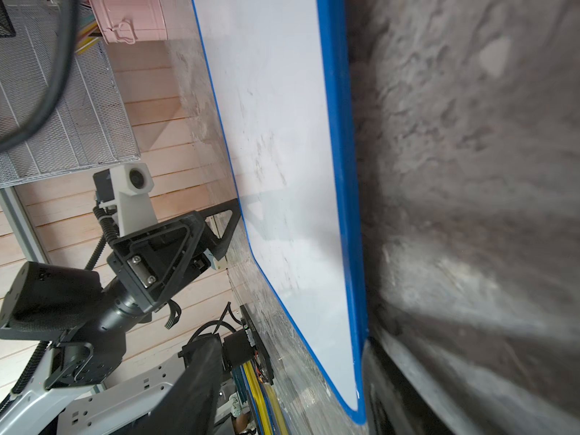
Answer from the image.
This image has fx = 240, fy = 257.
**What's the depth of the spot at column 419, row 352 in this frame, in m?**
Approximately 0.089 m.

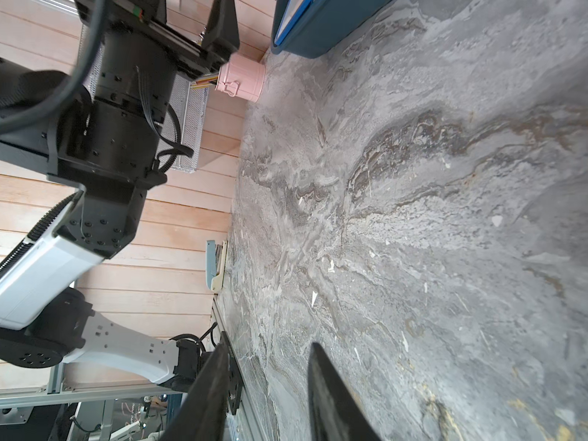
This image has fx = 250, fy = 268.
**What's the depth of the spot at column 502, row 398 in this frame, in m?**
Approximately 0.144 m.

